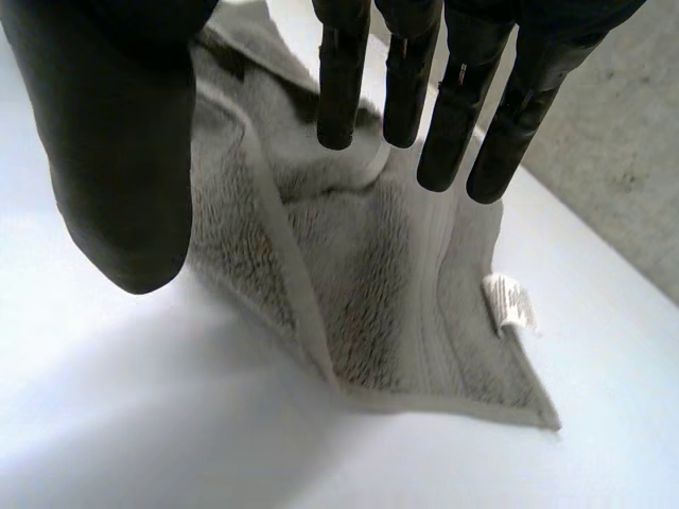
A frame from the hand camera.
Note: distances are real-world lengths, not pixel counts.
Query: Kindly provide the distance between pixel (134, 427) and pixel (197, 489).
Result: about 2.1 inches
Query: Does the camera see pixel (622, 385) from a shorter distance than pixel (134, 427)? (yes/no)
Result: no
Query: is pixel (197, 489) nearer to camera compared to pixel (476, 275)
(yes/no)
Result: yes
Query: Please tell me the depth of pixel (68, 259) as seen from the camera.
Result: about 11.5 inches
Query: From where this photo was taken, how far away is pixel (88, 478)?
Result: about 9.0 inches
